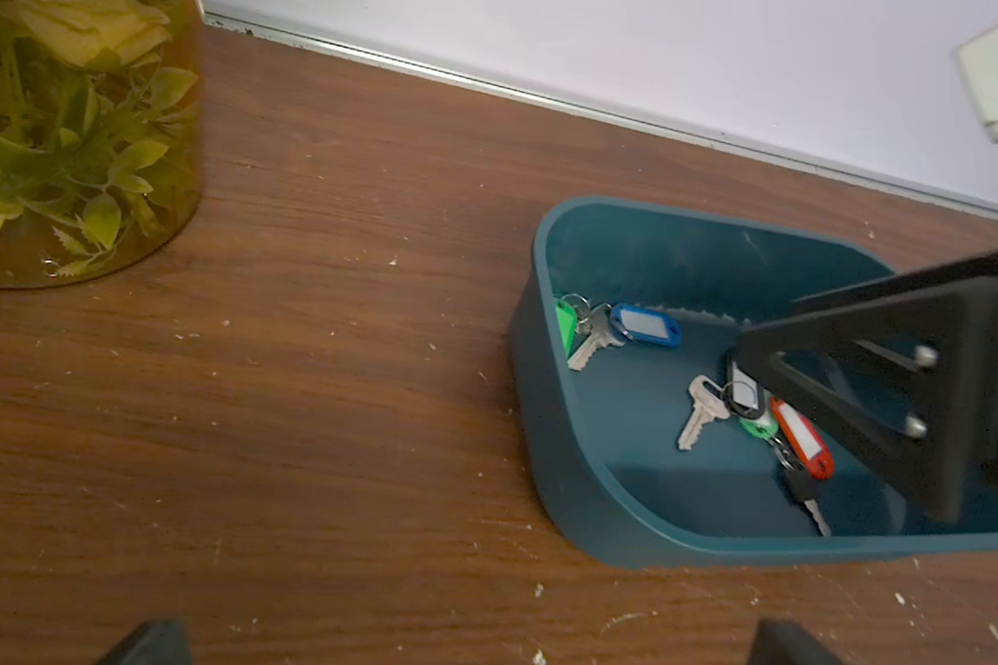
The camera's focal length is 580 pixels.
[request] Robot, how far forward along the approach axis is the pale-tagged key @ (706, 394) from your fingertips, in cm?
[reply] 20.9 cm
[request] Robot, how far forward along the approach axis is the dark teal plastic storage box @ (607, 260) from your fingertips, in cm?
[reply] 24.4 cm
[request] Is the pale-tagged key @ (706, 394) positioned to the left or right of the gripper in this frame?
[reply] right
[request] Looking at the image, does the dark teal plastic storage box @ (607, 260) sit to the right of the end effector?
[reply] yep
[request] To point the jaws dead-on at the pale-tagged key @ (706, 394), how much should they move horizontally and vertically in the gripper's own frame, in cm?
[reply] 14.2 cm right, then 10.5 cm down
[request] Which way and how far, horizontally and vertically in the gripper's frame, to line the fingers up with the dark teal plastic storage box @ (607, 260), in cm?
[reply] 8.7 cm right, then 4.4 cm down
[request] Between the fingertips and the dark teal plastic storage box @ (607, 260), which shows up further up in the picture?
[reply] the dark teal plastic storage box @ (607, 260)
